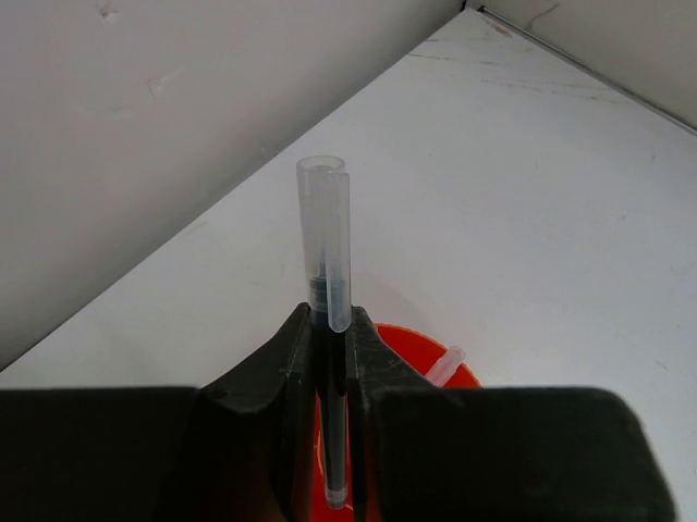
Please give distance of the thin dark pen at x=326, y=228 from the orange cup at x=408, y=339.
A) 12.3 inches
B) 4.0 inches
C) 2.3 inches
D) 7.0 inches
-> D
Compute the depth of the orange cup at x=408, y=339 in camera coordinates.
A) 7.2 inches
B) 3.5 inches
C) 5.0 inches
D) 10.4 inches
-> D
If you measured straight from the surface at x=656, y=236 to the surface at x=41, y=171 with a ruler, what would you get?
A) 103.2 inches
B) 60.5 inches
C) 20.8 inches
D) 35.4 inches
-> C
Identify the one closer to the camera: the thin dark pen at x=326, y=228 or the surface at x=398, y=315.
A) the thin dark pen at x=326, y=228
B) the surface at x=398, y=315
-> A
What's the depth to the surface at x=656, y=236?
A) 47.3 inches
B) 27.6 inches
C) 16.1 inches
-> C
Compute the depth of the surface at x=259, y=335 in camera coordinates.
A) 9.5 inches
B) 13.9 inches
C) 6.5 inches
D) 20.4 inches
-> B
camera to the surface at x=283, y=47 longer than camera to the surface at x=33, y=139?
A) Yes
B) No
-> A
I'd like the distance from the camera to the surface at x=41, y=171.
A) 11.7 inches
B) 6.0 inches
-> A
